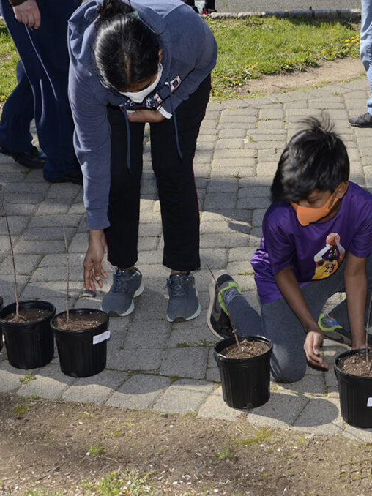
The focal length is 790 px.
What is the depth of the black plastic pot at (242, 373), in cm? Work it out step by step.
Edge pixels: (242, 336), (242, 409)
True size ~ 33.5 cm
Apparent size = 409 - 336 = 73 px
Depth = focal length * true size / apparent size = 790 * 33.5 / 73 = 362.5 cm
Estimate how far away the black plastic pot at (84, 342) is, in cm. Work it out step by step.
Edge pixels: (81, 308), (81, 377)
True size ~ 34.1 cm
Apparent size = 377 - 308 = 69 px
Depth = focal length * true size / apparent size = 790 * 34.1 / 69 = 390.4 cm
